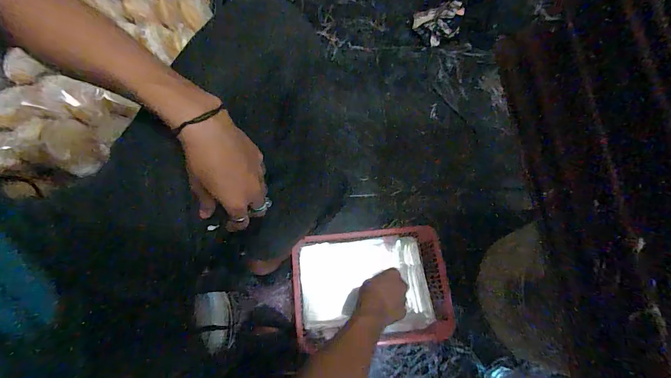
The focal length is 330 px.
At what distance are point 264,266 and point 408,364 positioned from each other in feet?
1.073

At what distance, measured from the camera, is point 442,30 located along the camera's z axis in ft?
2.790

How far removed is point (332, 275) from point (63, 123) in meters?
0.541

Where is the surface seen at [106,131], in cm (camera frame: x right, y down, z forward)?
(-40.0, -10.0, 57.7)

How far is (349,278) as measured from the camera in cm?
61.8

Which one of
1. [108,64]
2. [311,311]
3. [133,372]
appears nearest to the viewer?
[108,64]

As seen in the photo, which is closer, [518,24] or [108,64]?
[108,64]

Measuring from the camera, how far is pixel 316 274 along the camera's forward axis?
0.620m

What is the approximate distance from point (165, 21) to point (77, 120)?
0.817 ft

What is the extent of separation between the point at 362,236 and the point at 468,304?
23.8cm

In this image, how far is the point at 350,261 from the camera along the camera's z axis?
62.9 centimetres

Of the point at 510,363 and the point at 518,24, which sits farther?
the point at 518,24

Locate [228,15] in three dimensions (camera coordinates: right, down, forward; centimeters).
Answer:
(-27.4, -44.5, 84.8)

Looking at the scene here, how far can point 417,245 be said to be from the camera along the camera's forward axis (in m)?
0.642

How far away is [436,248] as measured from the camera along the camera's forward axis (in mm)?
639

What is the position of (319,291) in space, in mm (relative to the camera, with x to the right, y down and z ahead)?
(-30, 189, 608)

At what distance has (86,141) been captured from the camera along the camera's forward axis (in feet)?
1.857

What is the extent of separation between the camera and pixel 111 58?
291mm

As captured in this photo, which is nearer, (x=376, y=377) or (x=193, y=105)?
(x=193, y=105)

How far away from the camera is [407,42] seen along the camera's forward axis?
86.0cm

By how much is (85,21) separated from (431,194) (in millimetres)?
635

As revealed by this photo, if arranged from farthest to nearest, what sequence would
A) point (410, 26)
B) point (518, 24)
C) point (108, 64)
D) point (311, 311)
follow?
point (410, 26) > point (518, 24) > point (311, 311) > point (108, 64)

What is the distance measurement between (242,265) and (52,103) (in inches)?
17.32
